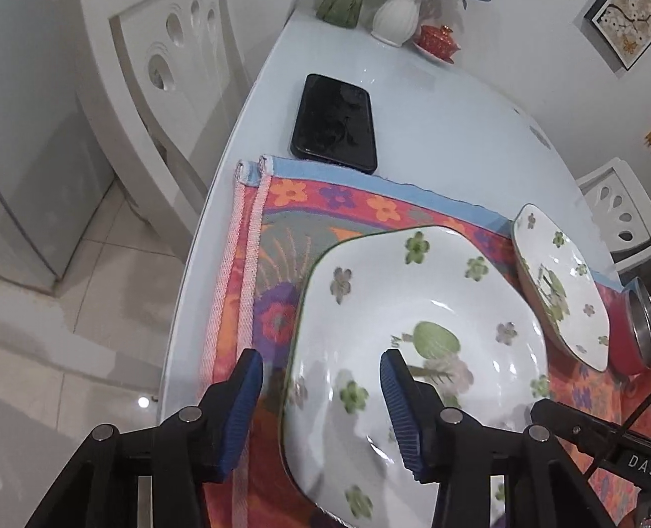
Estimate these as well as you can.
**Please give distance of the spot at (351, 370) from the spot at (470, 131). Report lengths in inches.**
16.9

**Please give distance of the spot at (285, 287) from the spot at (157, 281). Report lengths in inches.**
34.1

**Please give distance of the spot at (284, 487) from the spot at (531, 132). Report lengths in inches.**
34.3

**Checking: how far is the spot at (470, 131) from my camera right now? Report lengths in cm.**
41.3

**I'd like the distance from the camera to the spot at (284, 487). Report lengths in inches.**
4.5

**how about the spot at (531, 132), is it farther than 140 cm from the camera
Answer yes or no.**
no

